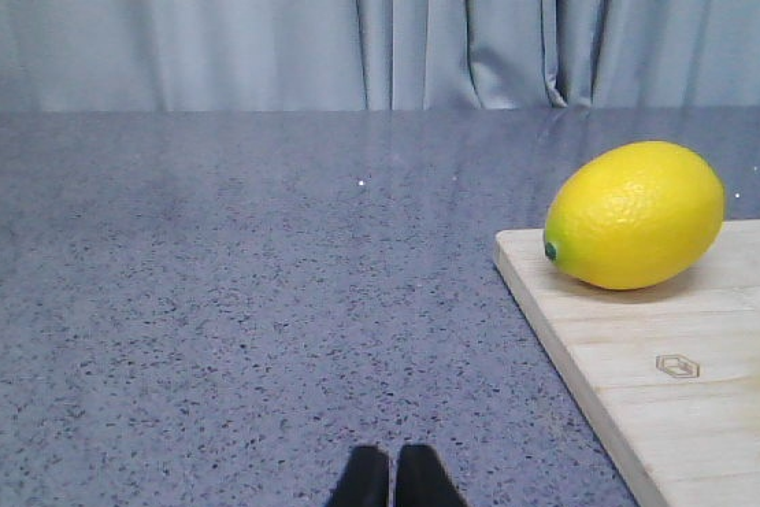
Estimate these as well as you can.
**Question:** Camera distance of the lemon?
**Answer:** 12 inches.

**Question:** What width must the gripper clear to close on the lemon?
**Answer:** 3 inches.

